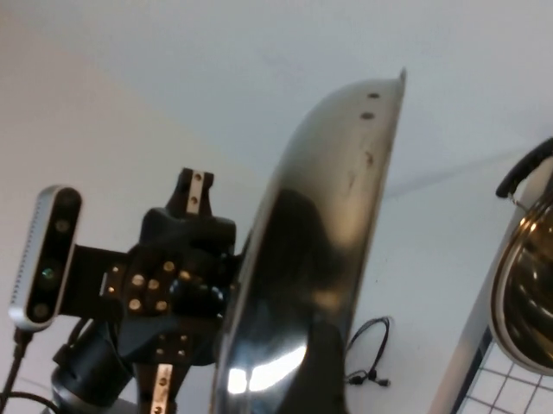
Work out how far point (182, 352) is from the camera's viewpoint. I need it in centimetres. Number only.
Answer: 28.6
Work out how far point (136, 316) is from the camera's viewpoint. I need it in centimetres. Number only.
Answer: 29.3
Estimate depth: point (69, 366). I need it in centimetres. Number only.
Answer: 41.6
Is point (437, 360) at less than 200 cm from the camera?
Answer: Yes
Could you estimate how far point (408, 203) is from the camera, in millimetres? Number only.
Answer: 1205
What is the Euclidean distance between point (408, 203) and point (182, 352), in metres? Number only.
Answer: 0.992
